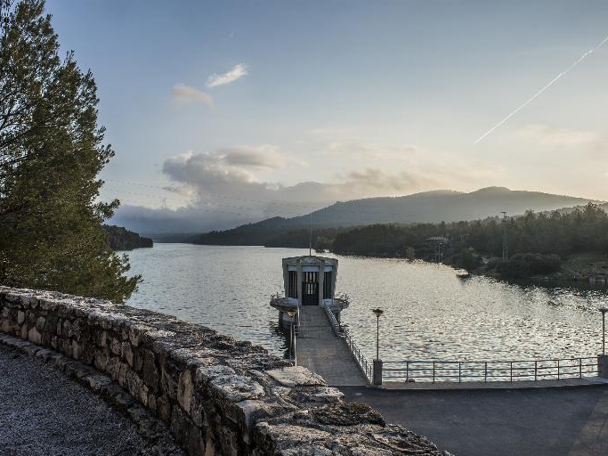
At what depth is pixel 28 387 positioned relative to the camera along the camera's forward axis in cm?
500

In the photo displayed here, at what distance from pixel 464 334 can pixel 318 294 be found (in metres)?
11.6

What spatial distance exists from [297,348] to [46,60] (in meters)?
17.5

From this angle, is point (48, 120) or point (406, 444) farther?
point (48, 120)

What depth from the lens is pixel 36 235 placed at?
13042 mm

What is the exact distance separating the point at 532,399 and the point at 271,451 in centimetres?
1404

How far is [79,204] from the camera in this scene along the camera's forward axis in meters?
15.8

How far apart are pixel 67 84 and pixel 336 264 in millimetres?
27520

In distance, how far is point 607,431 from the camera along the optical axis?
1170 cm

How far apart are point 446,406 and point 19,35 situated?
1594 cm

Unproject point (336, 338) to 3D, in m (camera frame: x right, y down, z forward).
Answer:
(1.81, 6.27, 27.05)

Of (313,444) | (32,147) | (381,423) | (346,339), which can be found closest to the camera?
(313,444)

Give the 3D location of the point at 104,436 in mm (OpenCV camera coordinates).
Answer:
(-1624, 1701, 3895)

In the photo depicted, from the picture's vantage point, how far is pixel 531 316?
148ft

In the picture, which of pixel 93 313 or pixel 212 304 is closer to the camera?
pixel 93 313

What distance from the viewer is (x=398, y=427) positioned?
2.60 m

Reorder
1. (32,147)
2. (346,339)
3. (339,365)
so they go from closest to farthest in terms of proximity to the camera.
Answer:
1. (32,147)
2. (339,365)
3. (346,339)

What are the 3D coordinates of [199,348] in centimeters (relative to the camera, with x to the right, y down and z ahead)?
(-85, 99, 391)

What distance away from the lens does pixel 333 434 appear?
251 centimetres

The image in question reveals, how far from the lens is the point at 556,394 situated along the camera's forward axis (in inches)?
569

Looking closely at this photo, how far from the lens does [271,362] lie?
381 centimetres

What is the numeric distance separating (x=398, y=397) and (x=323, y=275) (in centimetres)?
2454

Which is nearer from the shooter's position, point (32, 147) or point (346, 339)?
point (32, 147)
